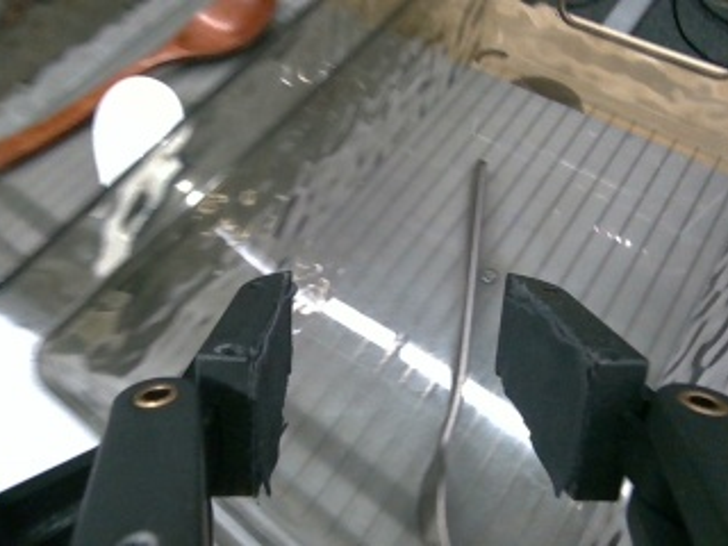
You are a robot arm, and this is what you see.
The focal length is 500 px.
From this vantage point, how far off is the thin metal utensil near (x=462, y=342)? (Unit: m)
0.198m
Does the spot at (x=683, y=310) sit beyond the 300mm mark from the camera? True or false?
false
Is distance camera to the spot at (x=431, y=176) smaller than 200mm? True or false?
false
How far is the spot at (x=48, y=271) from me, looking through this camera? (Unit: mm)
142mm
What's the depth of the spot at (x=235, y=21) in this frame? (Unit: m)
0.267m
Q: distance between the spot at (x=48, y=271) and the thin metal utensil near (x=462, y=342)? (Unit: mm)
146mm
